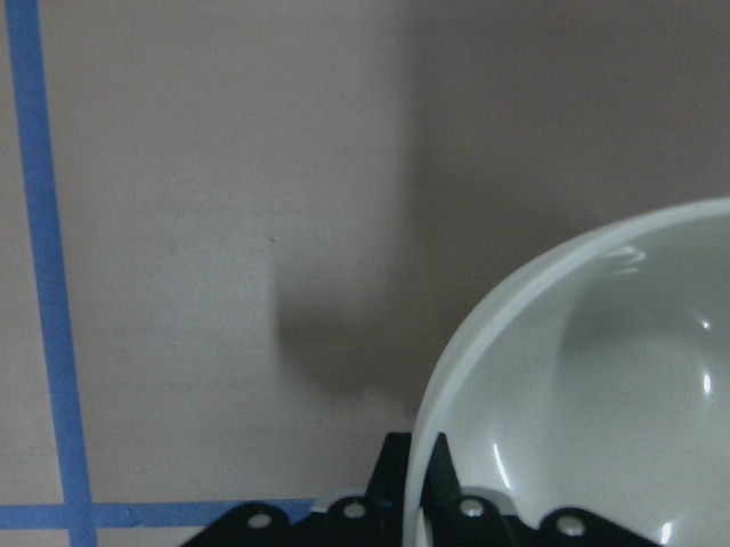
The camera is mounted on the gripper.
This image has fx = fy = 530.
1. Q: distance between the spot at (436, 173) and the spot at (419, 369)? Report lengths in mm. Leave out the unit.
75
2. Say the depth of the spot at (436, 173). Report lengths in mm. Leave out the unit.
191
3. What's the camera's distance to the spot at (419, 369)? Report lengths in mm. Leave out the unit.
208
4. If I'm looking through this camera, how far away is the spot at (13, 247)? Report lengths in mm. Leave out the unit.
191
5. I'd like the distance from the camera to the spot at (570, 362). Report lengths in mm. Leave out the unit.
189
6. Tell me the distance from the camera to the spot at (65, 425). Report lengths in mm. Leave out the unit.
207
